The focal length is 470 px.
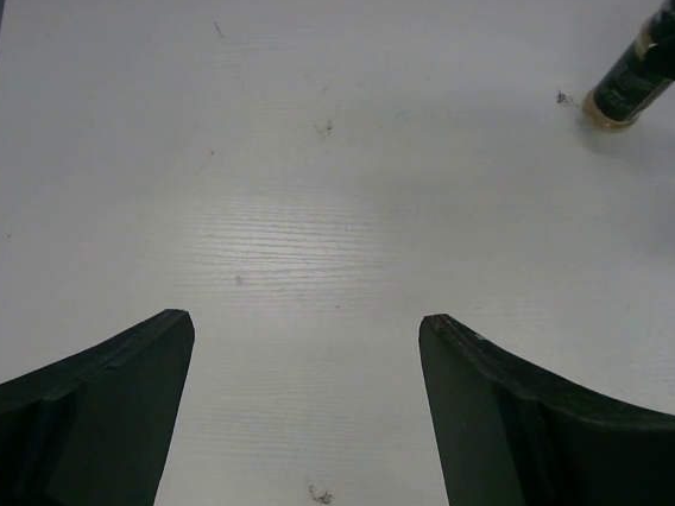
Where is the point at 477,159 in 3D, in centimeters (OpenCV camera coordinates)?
(10.8, -7.2, 36.7)

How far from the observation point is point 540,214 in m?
0.357

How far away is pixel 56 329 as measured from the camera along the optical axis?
327 mm

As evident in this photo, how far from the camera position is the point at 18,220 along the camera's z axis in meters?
0.349

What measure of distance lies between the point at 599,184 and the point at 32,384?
15.35 inches

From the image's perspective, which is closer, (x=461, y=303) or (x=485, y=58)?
(x=461, y=303)

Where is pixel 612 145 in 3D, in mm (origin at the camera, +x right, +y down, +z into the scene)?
(216, -84, 373)

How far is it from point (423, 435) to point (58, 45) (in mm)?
430

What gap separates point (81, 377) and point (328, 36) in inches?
14.78

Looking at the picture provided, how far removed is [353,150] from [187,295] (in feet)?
0.554

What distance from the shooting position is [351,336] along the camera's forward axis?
1.083 ft

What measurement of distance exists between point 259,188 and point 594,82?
0.936ft

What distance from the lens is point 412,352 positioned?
1.076 feet

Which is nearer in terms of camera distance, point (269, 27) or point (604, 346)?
point (604, 346)

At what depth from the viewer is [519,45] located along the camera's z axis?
0.396 metres

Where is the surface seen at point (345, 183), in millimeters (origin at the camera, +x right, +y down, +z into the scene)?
(6, -53, 361)

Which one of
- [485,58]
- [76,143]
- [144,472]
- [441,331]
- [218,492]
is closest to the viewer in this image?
[144,472]

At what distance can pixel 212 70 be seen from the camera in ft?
1.263

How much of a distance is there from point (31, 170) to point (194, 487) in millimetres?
274

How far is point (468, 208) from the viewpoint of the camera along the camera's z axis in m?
0.357

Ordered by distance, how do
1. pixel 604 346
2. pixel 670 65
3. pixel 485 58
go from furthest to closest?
pixel 485 58
pixel 604 346
pixel 670 65

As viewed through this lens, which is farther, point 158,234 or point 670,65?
point 158,234

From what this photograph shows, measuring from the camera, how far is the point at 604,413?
0.236 ft
